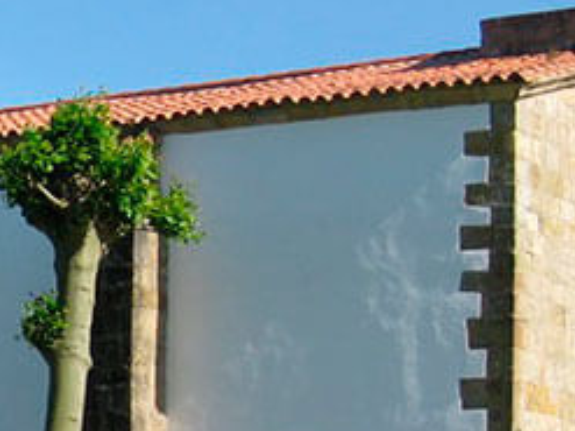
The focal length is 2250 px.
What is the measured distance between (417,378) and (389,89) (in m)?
3.03

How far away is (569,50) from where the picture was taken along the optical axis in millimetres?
26054

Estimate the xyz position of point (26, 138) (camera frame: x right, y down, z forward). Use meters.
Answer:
(-2.68, -0.79, 23.09)

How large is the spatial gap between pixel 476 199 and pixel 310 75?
3.93 m

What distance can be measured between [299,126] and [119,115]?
95.6 inches

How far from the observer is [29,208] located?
23.1 meters

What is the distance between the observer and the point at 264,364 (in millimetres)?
24297

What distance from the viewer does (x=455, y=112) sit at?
77.4 ft

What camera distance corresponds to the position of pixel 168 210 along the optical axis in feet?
77.4

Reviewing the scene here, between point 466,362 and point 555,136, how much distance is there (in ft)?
9.00

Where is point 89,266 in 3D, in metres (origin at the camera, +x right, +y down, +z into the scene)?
(-2.04, 0.53, 23.14)

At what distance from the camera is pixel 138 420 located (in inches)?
965

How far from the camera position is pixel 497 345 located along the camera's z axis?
23.0 meters

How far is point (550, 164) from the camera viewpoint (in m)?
24.0

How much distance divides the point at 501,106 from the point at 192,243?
3.89 m

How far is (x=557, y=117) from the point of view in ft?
79.3

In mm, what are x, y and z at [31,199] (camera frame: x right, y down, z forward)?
(-2621, -169, 22959)

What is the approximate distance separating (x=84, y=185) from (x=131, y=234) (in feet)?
5.86
